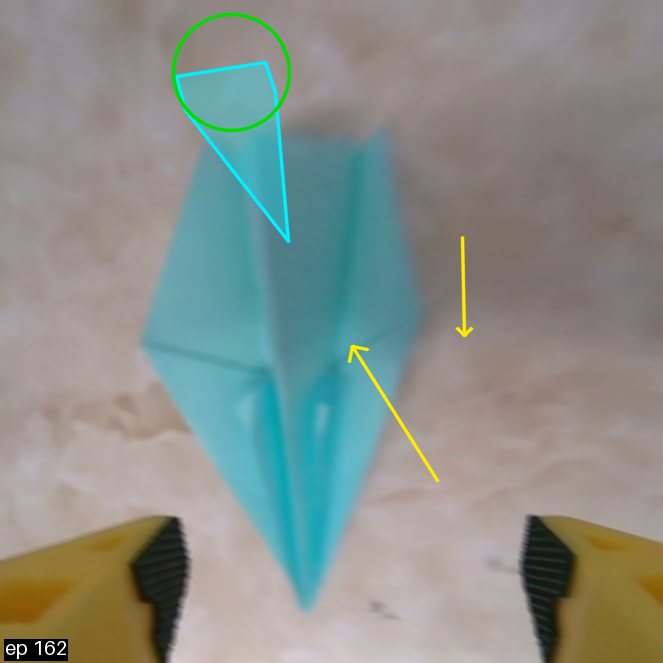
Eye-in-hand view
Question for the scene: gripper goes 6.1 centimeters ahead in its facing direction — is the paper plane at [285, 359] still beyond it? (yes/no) yes
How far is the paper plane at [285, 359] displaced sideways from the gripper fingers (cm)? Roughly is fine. 3 left
